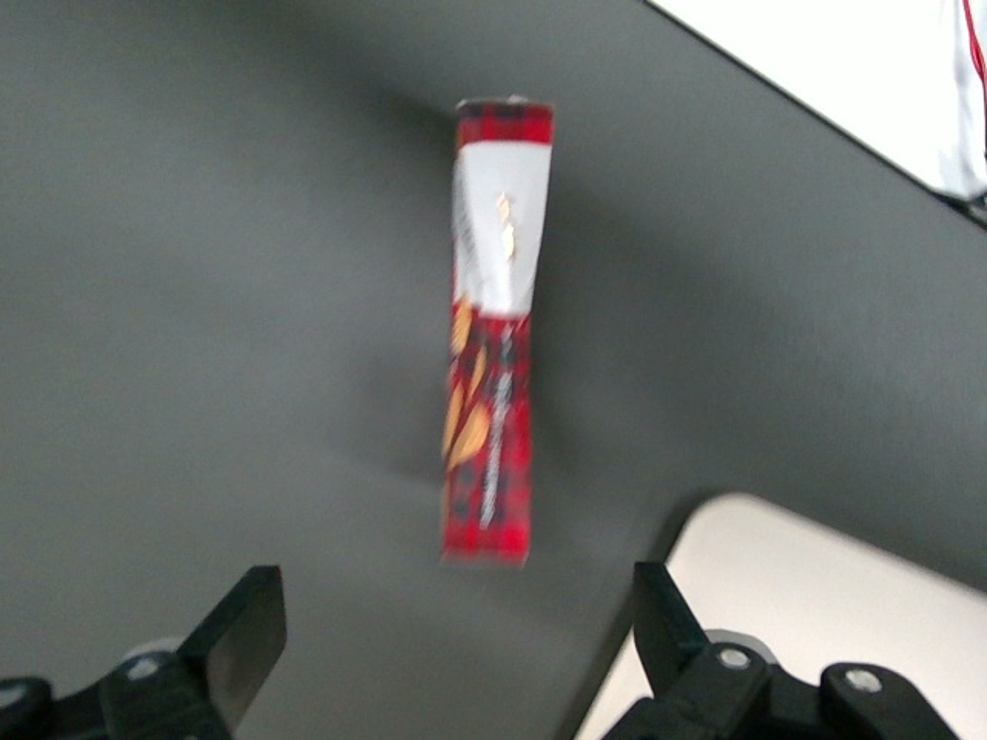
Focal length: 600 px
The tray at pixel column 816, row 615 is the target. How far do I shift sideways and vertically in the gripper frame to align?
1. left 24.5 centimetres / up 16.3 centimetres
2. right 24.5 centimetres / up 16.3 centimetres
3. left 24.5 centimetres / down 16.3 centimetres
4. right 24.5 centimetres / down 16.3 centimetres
4.
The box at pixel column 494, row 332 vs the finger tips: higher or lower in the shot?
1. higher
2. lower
1.
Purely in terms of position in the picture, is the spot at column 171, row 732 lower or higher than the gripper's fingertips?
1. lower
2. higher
1.
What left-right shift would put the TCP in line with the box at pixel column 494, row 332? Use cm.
right 1.1 centimetres
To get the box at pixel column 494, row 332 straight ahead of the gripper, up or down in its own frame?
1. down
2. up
2.
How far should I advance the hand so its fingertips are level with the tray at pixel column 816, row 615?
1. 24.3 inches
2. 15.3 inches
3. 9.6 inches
3.
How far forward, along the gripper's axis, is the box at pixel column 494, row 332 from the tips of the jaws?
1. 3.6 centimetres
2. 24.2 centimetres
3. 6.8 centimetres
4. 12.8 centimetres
4.
